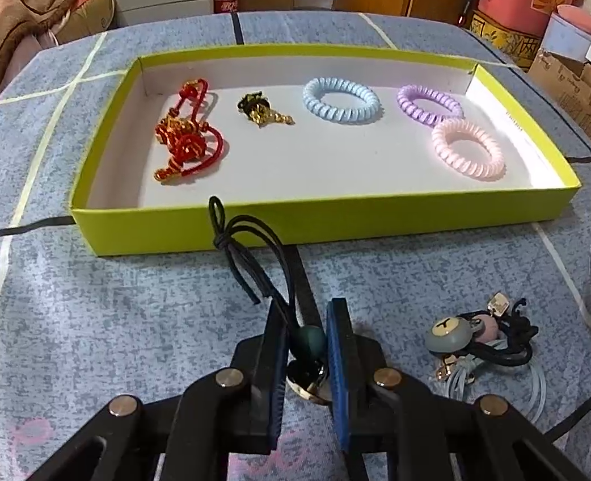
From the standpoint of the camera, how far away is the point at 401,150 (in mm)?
207

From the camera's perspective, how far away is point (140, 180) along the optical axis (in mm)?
178

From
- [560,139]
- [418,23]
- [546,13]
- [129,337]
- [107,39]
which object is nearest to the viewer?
[129,337]

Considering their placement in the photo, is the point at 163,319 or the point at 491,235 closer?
the point at 163,319

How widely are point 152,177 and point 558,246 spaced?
0.248 m

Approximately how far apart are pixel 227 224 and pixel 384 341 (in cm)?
7.8

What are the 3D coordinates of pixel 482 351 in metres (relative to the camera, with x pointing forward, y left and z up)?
(0.120, -0.074, -0.045)

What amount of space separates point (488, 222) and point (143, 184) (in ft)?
0.625

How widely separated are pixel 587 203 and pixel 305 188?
0.720 feet

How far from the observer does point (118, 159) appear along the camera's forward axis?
180mm

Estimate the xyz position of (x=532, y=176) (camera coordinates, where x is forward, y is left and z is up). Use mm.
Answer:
(203, -168, 43)

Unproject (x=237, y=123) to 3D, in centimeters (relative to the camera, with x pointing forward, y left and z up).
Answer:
(21.2, 3.7, 7.4)

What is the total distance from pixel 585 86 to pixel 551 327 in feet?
2.163

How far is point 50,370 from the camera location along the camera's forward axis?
115 mm

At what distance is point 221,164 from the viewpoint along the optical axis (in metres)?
0.188

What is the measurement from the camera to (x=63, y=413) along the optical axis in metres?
0.106

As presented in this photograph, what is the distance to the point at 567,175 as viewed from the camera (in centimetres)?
17.0

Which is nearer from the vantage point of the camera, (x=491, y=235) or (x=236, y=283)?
(x=236, y=283)

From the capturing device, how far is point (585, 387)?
120 mm

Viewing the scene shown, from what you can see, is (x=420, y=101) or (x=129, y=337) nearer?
(x=129, y=337)

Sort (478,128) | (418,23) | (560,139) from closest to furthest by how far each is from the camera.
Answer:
(478,128)
(560,139)
(418,23)

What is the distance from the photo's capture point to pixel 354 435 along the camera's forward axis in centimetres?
6.3

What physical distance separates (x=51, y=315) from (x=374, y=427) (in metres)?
0.144
